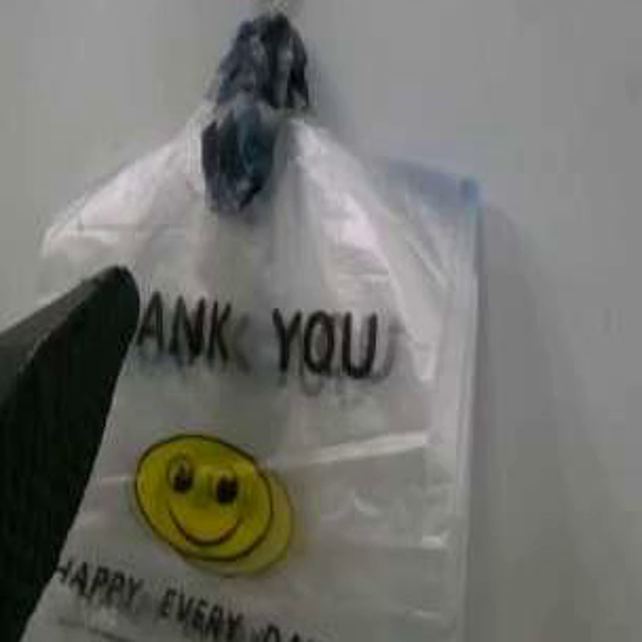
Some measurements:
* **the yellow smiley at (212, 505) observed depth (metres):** 0.449
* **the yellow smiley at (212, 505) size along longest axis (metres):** 0.114
